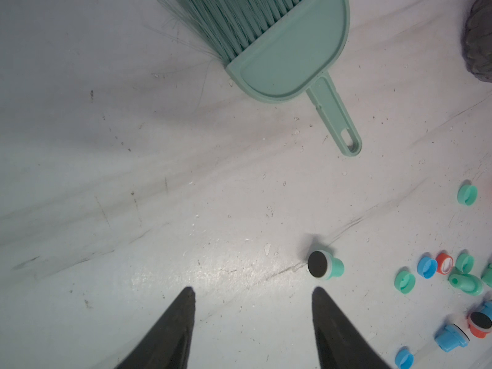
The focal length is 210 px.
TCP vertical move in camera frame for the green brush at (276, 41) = up
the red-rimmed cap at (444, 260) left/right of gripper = right
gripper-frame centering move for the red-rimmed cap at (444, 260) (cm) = 25.5 right, 12.7 down
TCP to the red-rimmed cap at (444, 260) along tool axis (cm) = 14.2
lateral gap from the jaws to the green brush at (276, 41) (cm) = 1.6 right
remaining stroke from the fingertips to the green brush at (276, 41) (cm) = 13.1
